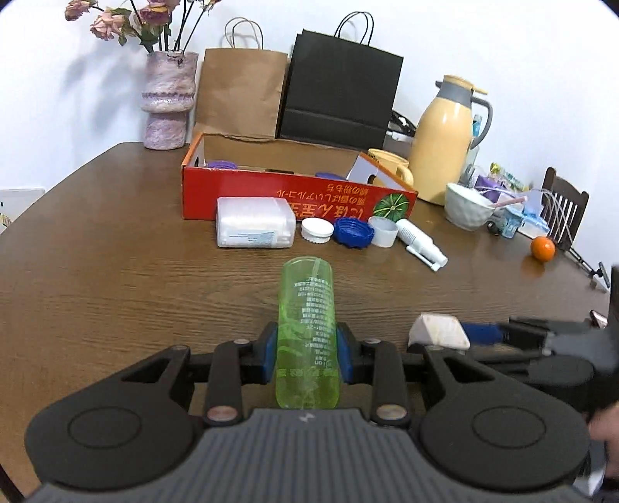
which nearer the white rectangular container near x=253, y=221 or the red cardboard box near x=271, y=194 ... The white rectangular container.
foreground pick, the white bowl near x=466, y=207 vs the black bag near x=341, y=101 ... The white bowl.
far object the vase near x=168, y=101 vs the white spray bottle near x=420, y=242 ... The vase.
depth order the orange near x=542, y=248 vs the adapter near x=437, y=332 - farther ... The orange.
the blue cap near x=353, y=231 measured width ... 5.2 centimetres.
